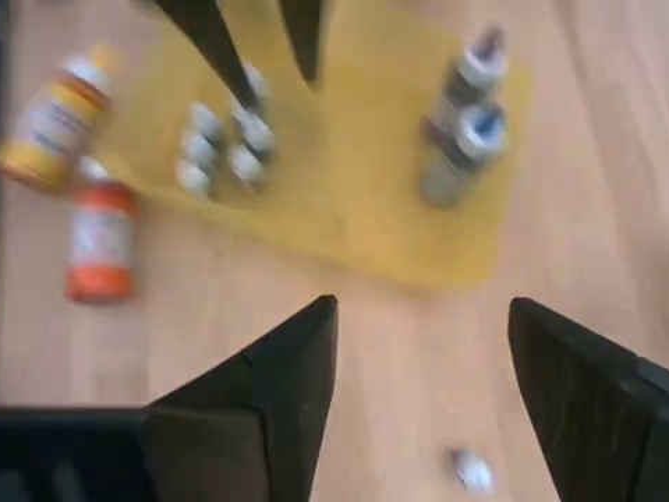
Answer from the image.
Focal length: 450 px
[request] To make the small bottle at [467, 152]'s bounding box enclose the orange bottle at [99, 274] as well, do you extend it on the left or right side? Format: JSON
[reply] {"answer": "left"}
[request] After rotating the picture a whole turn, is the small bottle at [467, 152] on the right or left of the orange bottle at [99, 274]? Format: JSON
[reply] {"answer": "right"}
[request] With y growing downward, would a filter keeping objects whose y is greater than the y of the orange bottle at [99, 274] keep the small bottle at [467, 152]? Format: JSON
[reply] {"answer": "no"}
